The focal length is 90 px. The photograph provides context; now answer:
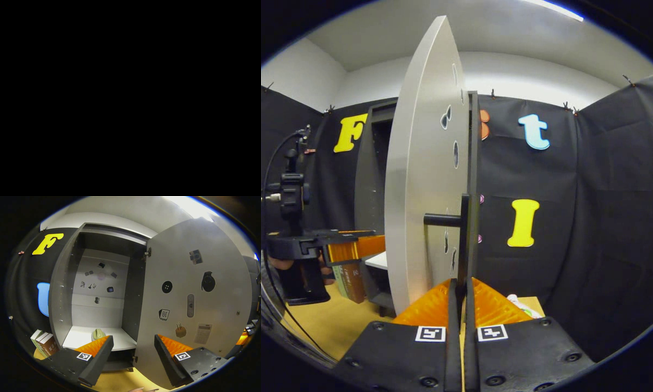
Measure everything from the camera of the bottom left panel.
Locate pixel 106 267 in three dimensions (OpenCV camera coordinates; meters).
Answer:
(-0.166, -0.205, 0.565)

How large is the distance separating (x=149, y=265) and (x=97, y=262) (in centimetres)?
38.1

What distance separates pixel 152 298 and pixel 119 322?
39.0cm

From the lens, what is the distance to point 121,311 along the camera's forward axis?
0.60 metres

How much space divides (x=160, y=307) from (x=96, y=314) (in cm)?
43.4

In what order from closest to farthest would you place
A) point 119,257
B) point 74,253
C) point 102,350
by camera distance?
point 102,350
point 74,253
point 119,257

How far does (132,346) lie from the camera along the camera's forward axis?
0.33m

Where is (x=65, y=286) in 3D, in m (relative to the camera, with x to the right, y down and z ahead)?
(-0.307, -0.043, 0.330)

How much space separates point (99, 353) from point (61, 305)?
0.33 metres

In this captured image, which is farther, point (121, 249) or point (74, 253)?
point (121, 249)

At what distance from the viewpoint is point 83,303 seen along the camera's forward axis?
500 mm

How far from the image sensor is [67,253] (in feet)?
0.80

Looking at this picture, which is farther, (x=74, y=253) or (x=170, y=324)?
(x=74, y=253)

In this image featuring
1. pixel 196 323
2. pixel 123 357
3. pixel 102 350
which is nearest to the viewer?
pixel 102 350

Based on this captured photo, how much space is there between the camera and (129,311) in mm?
496

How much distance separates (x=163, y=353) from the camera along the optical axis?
0.266 ft

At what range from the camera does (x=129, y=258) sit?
62.4 cm

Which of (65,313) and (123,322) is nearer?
(65,313)

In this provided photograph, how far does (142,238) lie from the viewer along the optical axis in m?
0.37

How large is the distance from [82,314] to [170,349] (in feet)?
1.81

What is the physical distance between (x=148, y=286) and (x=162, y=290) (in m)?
0.08

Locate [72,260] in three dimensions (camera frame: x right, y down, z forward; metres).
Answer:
(-0.293, -0.190, 0.340)

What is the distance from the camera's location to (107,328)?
52.2cm
